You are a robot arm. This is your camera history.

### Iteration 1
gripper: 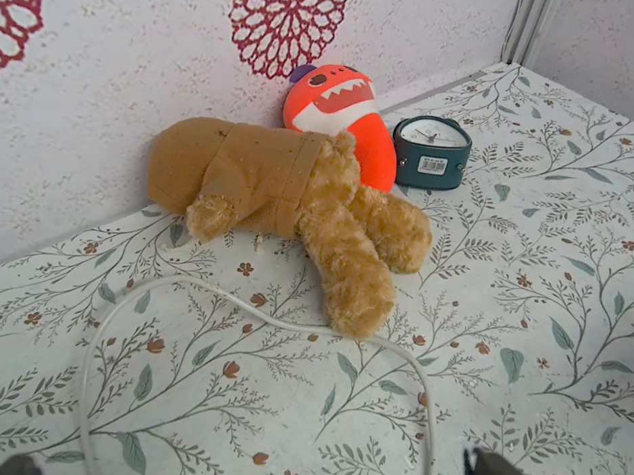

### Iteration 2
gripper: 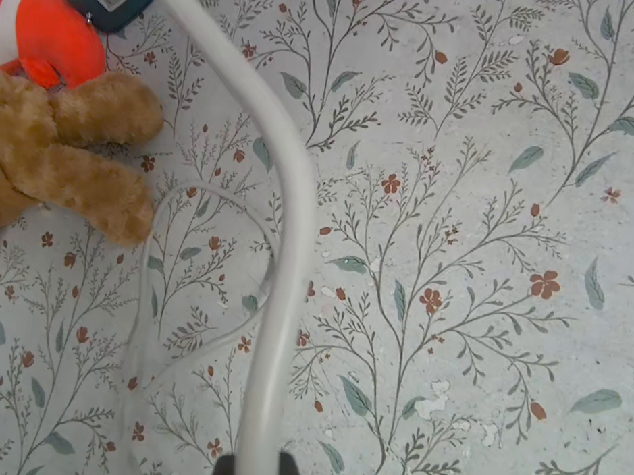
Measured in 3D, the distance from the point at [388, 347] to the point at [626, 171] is 198 millimetres.
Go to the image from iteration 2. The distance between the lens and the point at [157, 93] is 446 millimetres.
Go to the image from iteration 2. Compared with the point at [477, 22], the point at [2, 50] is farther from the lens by 57 millimetres.
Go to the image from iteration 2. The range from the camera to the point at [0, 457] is 448 millimetres.
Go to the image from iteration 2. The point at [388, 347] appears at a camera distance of 356 millimetres.
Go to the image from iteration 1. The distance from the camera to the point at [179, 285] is 452 millimetres.
